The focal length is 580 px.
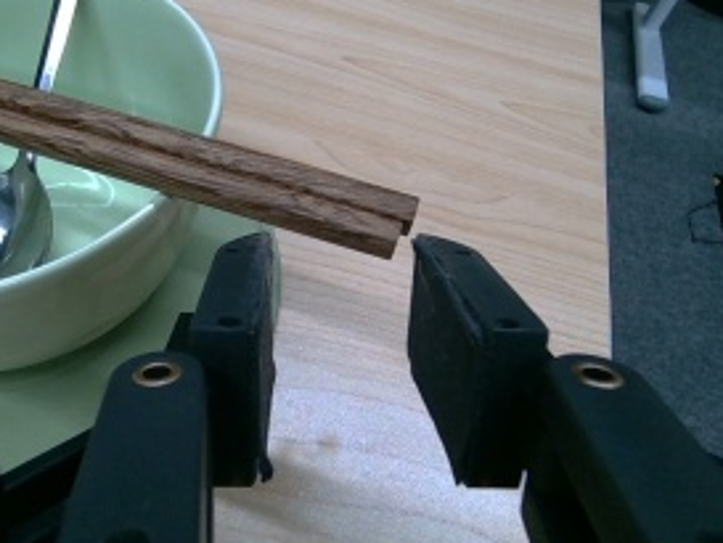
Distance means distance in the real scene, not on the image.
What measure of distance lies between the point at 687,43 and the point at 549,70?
1685mm

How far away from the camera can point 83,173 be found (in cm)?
18.5

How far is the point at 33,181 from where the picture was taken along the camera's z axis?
0.490 feet

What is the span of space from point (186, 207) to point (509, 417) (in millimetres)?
79

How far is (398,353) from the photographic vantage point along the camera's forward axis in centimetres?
18.0

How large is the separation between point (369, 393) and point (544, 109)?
0.17m

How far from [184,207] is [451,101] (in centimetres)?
17.3

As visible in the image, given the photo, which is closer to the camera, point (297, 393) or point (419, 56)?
point (297, 393)

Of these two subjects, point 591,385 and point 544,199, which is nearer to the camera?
point 591,385

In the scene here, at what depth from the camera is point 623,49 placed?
1.60 meters

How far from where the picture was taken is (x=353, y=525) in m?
0.15

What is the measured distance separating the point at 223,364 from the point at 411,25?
0.26 m

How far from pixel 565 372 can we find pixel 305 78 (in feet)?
0.69

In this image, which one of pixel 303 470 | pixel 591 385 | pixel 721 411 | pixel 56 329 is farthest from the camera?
pixel 721 411

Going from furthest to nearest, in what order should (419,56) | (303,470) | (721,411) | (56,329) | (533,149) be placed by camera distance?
(721,411) → (419,56) → (533,149) → (303,470) → (56,329)

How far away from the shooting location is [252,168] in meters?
0.09

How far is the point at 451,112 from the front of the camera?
257 millimetres

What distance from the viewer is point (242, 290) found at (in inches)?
3.25

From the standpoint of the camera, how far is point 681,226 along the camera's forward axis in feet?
3.98

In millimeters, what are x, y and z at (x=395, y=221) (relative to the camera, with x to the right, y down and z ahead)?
(5, -8, 90)

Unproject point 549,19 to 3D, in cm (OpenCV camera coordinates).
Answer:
(10.0, -13.6, 32.0)

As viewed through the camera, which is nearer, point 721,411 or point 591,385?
point 591,385

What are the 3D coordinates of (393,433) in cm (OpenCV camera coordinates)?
(0.8, 4.5, 16.4)
